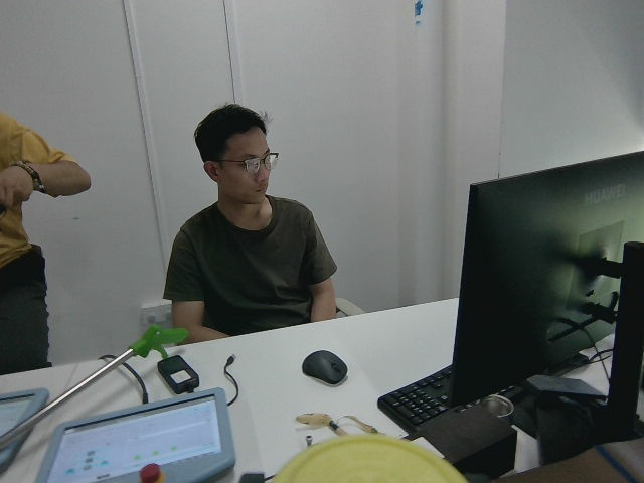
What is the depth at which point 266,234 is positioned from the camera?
138.2 cm

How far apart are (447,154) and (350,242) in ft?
2.308

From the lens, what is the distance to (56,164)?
1.318 m

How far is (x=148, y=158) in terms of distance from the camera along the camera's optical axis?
7.055 ft

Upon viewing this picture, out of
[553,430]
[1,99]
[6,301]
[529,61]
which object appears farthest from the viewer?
[1,99]

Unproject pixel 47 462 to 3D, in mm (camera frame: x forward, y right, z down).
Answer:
(737, -439, 354)

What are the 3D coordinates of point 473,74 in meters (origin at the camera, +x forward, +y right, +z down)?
(1.942, 0.627, -0.689)

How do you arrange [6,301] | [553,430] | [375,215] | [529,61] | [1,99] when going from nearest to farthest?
[553,430] → [6,301] → [529,61] → [1,99] → [375,215]

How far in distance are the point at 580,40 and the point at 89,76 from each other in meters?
2.039

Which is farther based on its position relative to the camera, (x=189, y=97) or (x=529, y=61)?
(x=189, y=97)

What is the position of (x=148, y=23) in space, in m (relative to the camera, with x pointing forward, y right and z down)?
(2.020, -0.760, -0.941)

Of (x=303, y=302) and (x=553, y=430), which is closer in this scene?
(x=553, y=430)

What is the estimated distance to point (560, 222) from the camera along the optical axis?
63.7 centimetres

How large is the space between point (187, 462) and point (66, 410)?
1.149 feet

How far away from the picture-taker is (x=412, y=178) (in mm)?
2452

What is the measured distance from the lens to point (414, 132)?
7.372 ft

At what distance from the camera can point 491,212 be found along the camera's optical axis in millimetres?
564

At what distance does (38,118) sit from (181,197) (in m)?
0.677

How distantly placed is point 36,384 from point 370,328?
76.2 cm

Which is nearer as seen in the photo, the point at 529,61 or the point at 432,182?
the point at 529,61

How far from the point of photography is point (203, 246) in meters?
1.343

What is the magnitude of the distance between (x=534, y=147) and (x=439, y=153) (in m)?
0.427

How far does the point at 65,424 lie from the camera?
32.52 inches
